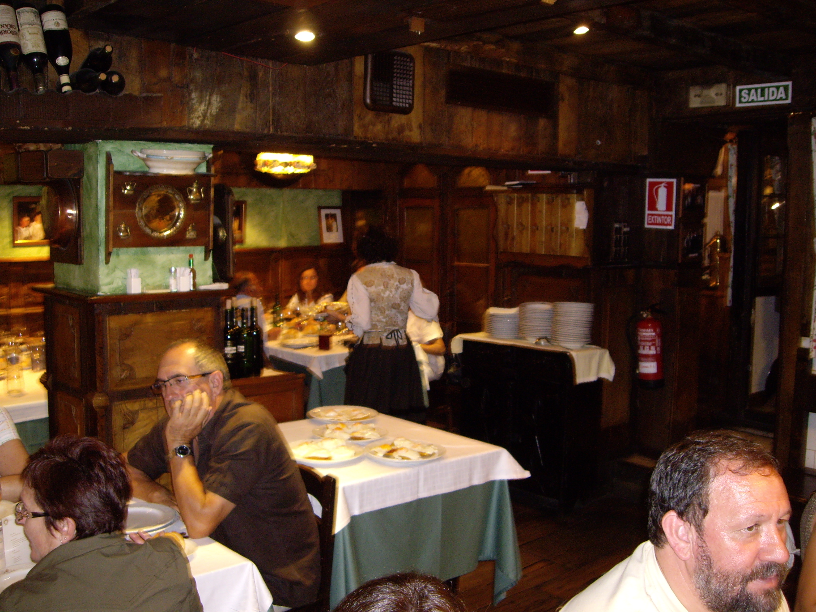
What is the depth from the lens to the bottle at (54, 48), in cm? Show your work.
Edge pixels: (50, 3), (68, 92)
Real size across the line of sight ≈ 30.2 cm
Size in pixels = √((68 − 50)² + (92 − 3)²) = 91 px
Focal length ≈ 890 px
Depth = focal length × real size ÷ size in pixels = 890 × 30.2 ÷ 91 = 295.4 cm
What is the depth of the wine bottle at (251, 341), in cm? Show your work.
Edge pixels: (250, 307), (254, 375)
Real size across the line of sight ≈ 29.5 cm
Size in pixels = √((254 − 250)² + (375 − 307)²) = 68 px
Depth = focal length × real size ÷ size in pixels = 890 × 29.5 ÷ 68 = 386.1 cm
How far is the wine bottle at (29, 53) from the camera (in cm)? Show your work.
Edge pixels: (26, 2), (40, 93)
Real size across the line of sight ≈ 33.1 cm
Size in pixels = √((40 − 26)² + (93 − 2)²) = 92 px
Depth = focal length × real size ÷ size in pixels = 890 × 33.1 ÷ 92 = 320.2 cm
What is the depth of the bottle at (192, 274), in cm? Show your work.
Edge pixels: (190, 253), (194, 289)
Real size across the line of sight ≈ 14.0 cm
Size in pixels = √((194 − 190)² + (289 − 253)²) = 36 px
Depth = focal length × real size ÷ size in pixels = 890 × 14.0 ÷ 36 = 346.1 cm
